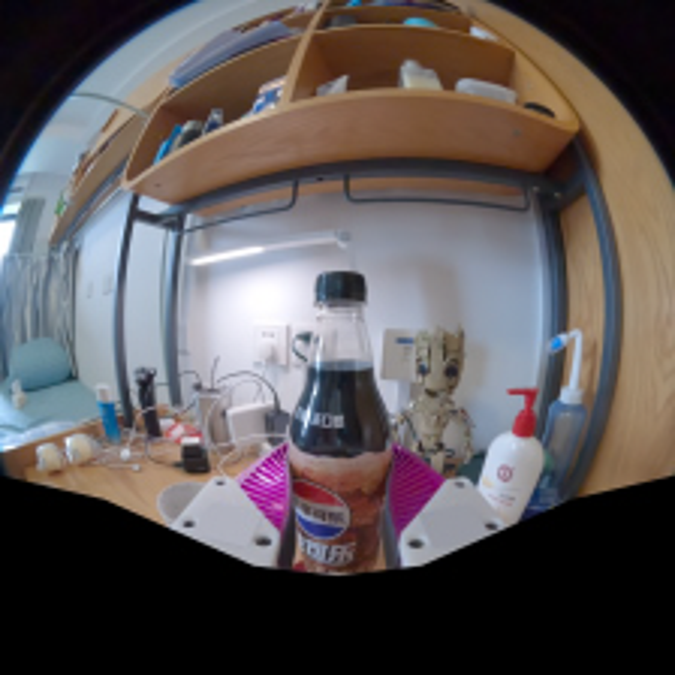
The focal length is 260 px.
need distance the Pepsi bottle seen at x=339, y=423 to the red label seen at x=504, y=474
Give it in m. 0.247 m
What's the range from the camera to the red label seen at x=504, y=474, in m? 0.216 m
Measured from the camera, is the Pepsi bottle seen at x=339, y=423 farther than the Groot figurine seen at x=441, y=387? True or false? false
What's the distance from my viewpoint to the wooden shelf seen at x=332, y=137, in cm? 28.8 cm
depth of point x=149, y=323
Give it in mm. 626 mm
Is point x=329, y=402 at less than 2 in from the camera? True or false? false
